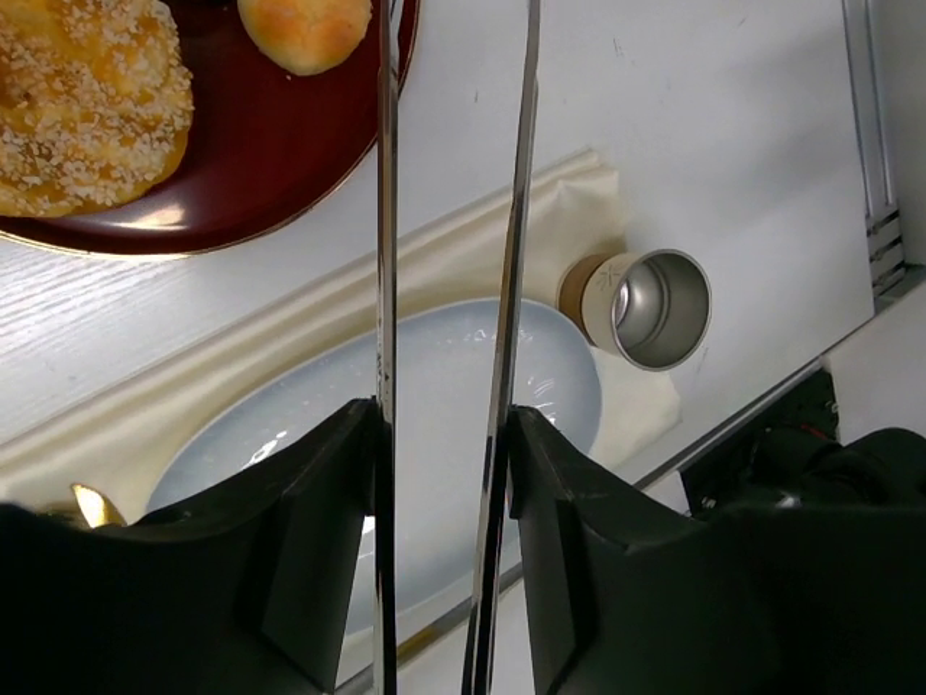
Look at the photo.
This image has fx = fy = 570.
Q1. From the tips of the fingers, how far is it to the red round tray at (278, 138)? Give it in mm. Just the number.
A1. 241

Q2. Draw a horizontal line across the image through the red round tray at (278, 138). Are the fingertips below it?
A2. yes

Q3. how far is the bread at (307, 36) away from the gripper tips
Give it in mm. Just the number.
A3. 236

